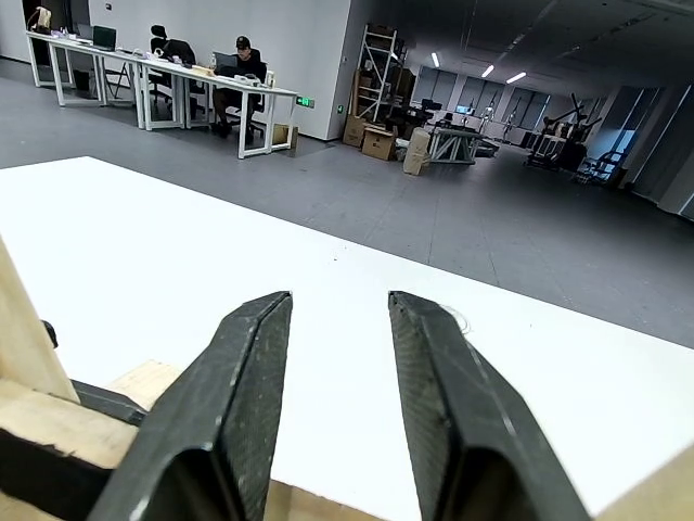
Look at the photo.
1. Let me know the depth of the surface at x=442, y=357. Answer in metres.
Approximately 0.06 m.
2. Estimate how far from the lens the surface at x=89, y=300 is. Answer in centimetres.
30 cm, roughly.
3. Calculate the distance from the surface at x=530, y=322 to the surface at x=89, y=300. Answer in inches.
I get 19 in.
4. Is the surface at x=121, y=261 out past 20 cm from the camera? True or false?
true
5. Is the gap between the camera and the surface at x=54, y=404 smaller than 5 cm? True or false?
false
